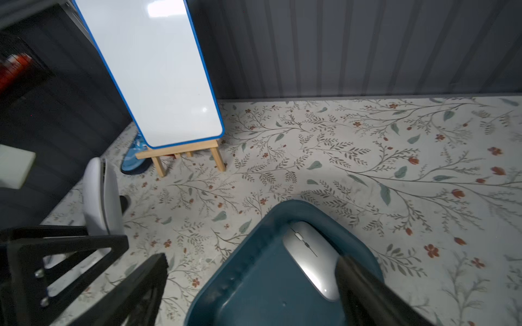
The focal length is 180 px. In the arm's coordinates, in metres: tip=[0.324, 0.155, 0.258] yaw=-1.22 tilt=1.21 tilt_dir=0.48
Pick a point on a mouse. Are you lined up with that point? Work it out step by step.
Mouse: pixel (314, 255)
Spot straight below the gripper: (303, 308)
Gap right in the image ≈ 0.028 m
Gap up in the image ≈ 0.057 m
Image right, in the arm's axes = (cos(yaw), sin(yaw)) = (cos(-1.22), sin(-1.22)) = (0.344, -0.939)
Image up, in the arm's axes = (-sin(yaw), cos(yaw)) = (0.939, 0.344)
Move = gap right × image right + gap up × image up = 0.028 × (0.344, -0.939) + 0.057 × (0.939, 0.344) = (0.063, -0.007) m
Target = tip + move = (0.324, 0.155) + (0.063, -0.007) = (0.387, 0.148) m
Distance to move = √(0.063² + (-0.007)²) = 0.063 m
Lined up (within 0.02 m)? 0.063 ≥ 0.02, so no
